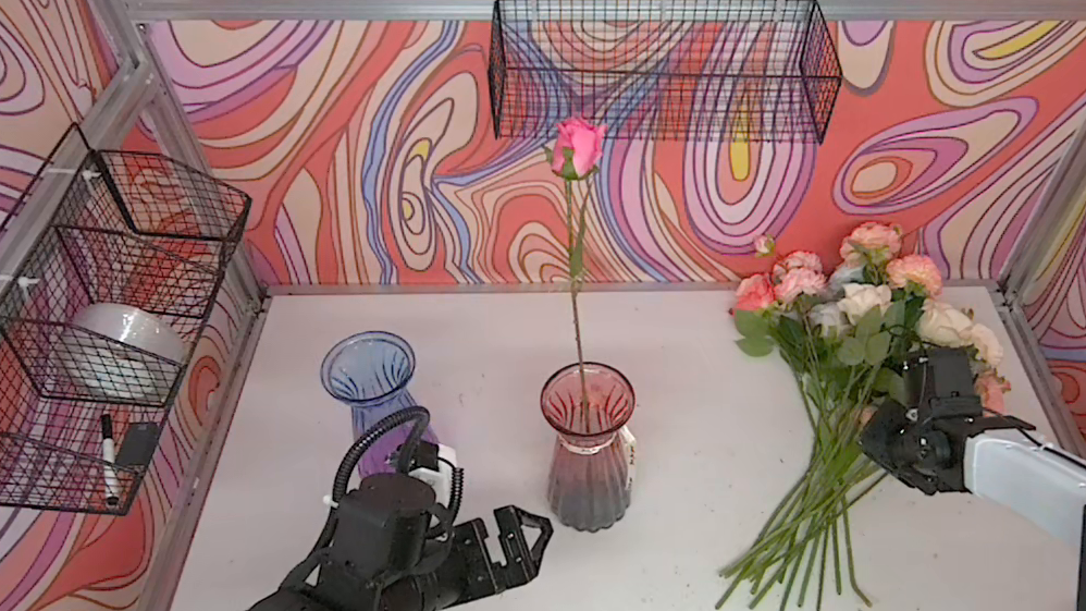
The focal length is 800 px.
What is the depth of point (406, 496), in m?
0.59
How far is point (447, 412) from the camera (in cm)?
110.5
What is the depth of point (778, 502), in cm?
99.8
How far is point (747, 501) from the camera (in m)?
1.00
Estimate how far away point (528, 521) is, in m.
0.70
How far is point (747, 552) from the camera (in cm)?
94.7
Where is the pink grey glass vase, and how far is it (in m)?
(588, 405), 0.893 m
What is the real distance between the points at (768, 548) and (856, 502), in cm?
13.5
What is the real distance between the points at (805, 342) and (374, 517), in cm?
75.6
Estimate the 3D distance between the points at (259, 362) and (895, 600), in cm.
90.1
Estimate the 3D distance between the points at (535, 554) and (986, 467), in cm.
39.1
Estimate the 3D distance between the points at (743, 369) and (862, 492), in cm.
24.3
